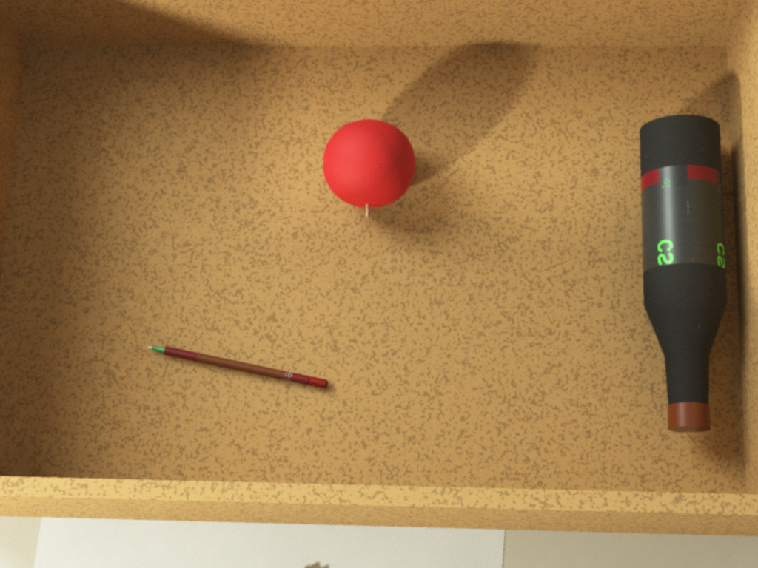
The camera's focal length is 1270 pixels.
Calculate the distance from the bottle at (x=683, y=256) to the point at (x=730, y=535).
around 8.1 inches
How far apart are the point at (x=360, y=313) and the pen at (x=242, y=366) in real space, point to point?
around 3.9 inches
Determine the distance from the point at (x=449, y=407) to the point at (x=123, y=137).
around 13.6 inches
Report the depth value at the pen at (x=242, y=366).
around 38.2 inches
From this vantage point, how far off is the point at (x=123, y=137)?
around 40.8 inches
Let me know the depth of the point at (x=83, y=438).
around 38.3 inches
